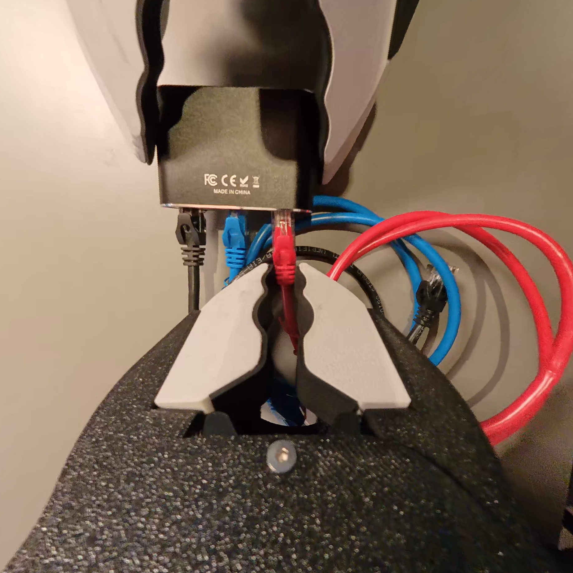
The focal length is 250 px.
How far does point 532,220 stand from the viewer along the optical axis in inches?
6.31

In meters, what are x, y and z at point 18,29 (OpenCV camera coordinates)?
(-0.148, -0.141, 0.135)

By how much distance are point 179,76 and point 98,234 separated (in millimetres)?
104

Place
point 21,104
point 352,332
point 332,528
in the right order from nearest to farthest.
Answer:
point 332,528, point 352,332, point 21,104

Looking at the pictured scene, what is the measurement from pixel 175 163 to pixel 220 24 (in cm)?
9.4

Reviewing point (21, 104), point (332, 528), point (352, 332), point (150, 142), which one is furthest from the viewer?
point (21, 104)

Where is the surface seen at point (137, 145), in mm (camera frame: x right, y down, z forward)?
(-65, -62, 108)

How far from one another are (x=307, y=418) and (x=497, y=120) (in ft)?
0.726

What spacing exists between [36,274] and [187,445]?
0.175m

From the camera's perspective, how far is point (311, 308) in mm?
95

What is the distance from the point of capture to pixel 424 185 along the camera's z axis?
155 millimetres

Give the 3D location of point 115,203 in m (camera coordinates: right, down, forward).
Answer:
(-0.104, -0.050, 0.150)

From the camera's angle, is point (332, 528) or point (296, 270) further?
point (296, 270)

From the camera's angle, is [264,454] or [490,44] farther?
[490,44]

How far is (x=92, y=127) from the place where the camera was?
144 millimetres

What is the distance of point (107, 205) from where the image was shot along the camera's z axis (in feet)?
0.492

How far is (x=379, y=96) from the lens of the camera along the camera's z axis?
0.147 m

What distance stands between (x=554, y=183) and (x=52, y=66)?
305 millimetres

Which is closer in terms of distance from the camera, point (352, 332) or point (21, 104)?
point (352, 332)

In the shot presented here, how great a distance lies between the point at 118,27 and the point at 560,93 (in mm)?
230

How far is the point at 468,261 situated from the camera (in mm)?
162

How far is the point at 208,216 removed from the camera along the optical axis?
6.02 inches

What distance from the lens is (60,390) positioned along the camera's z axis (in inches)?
6.43
